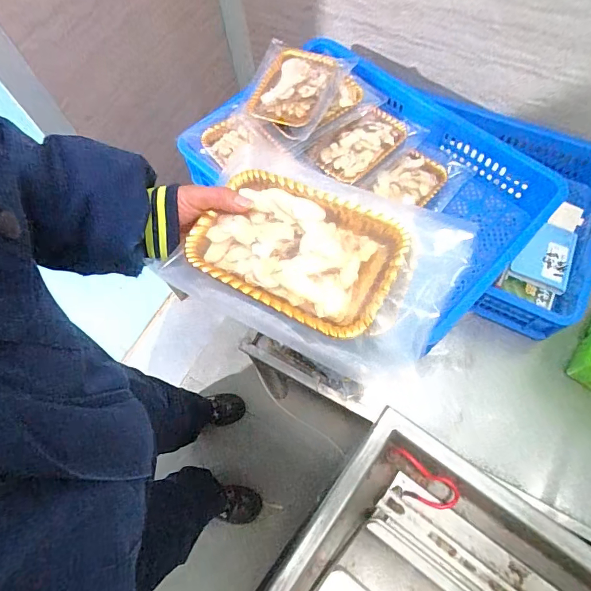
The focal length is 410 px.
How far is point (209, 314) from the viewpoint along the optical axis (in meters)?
1.336

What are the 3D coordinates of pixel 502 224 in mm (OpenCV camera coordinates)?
(388, -133, 772)

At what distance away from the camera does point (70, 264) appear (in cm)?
38.1

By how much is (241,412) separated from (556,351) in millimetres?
843

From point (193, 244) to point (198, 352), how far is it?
0.970 metres

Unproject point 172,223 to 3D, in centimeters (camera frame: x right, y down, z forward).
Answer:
(-11.7, -6.9, 39.3)

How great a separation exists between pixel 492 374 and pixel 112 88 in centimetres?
93.5

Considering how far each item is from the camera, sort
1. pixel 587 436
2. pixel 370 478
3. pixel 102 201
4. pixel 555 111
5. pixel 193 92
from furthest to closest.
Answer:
1. pixel 193 92
2. pixel 555 111
3. pixel 587 436
4. pixel 370 478
5. pixel 102 201

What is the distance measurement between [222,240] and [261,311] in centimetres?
8.9

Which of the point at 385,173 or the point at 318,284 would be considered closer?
the point at 318,284

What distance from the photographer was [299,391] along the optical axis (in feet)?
4.067

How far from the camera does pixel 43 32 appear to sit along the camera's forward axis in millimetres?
702

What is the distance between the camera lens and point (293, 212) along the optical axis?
382mm

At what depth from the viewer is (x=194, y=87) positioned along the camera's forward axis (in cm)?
106.7

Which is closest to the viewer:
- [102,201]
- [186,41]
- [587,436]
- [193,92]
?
[102,201]

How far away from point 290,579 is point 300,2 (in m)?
1.074

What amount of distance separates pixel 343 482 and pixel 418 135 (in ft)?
2.200

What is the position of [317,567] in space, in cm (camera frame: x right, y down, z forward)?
(2.2, 28.3, 42.9)

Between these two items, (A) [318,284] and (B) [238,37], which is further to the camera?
(B) [238,37]

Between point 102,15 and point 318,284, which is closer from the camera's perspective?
point 318,284

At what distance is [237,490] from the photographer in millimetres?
1119

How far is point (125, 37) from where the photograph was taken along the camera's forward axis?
31.66 inches

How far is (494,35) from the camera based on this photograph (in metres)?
0.770
